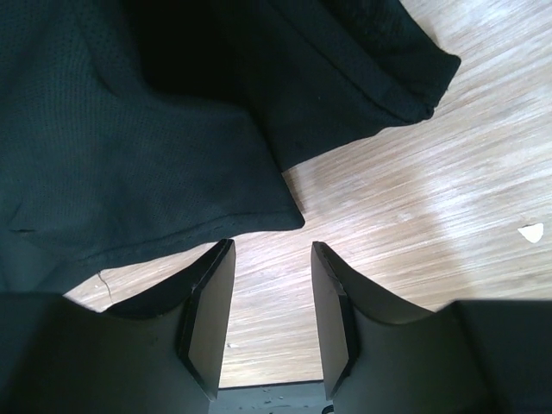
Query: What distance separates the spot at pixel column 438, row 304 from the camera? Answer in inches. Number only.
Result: 8.2
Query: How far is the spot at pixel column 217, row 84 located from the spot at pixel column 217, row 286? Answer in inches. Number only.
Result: 2.6
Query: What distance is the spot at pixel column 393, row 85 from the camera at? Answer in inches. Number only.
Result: 3.7
